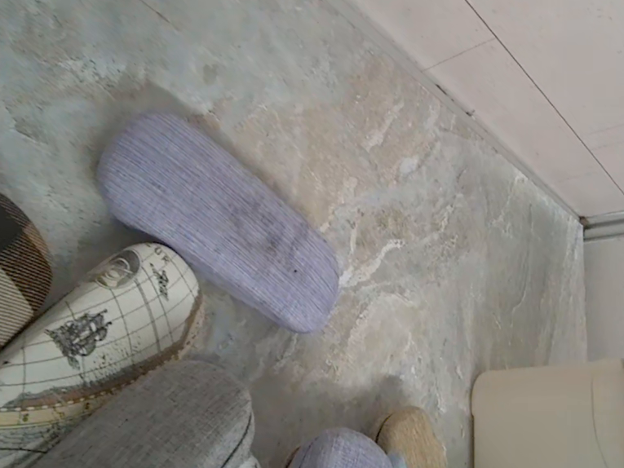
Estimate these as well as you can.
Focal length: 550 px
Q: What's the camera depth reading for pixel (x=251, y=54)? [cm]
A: 37.9
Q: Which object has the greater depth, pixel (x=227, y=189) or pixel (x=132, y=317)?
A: pixel (x=227, y=189)
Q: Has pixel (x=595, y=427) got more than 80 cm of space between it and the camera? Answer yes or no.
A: No
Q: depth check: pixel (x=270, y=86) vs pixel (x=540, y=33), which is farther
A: pixel (x=540, y=33)
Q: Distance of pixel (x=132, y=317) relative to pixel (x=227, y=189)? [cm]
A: 8.0
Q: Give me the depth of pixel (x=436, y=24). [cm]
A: 49.2
